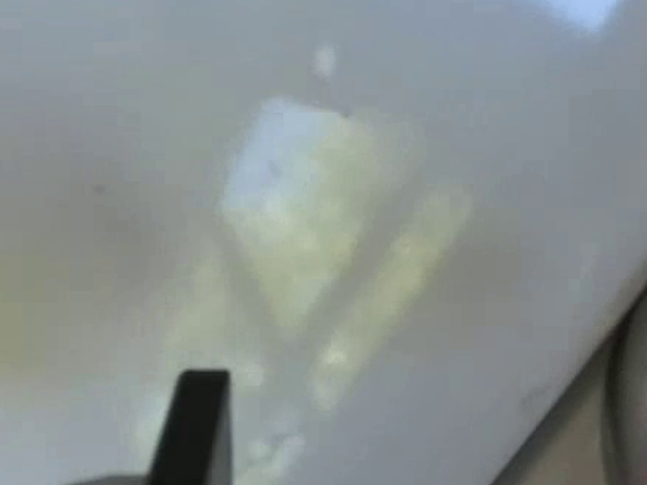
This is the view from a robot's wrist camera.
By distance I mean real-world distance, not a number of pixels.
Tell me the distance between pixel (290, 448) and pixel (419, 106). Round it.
7 centimetres

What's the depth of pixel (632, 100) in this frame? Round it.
18 centimetres

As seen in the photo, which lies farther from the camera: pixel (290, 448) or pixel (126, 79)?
pixel (290, 448)

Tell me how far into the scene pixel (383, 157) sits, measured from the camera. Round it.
17 centimetres

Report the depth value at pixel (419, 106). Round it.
17 centimetres

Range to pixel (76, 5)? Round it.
15 centimetres

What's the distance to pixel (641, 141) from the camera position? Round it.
19 centimetres

